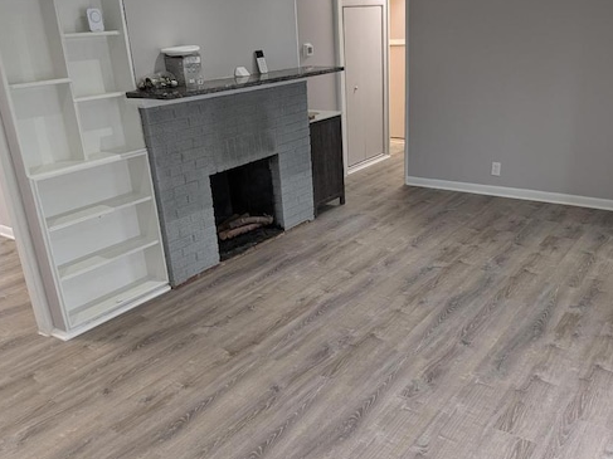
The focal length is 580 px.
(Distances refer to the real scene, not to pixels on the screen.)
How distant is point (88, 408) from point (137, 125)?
1.70 meters

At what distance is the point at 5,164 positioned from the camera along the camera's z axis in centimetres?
314

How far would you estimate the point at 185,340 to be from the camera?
327cm

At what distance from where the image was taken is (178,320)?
3.49 meters

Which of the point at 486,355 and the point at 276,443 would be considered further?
the point at 486,355

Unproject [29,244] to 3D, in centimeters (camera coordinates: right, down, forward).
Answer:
(-154, 9, 331)

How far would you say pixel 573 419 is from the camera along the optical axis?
240 cm

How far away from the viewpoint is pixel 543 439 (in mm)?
2309

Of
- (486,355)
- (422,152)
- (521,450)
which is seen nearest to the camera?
(521,450)

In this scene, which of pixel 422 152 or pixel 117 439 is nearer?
pixel 117 439

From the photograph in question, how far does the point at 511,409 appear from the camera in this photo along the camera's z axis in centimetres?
250

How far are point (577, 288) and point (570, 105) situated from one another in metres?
1.99

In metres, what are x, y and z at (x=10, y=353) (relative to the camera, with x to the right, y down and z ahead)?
(-1.62, 0.69, 3.26)

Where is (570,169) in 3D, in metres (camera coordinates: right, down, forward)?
(2.32, -0.53, 4.96)

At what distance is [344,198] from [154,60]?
2333mm

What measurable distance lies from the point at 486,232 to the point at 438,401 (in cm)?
227

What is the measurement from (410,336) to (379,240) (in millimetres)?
1472

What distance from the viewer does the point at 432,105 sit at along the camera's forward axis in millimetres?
5571

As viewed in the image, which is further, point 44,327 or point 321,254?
point 321,254

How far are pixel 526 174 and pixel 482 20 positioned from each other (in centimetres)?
141

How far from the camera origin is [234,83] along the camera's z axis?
12.5 feet

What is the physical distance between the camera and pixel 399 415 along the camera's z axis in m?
2.51

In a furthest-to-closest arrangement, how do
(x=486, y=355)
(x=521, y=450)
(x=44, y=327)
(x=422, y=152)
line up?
(x=422, y=152)
(x=44, y=327)
(x=486, y=355)
(x=521, y=450)
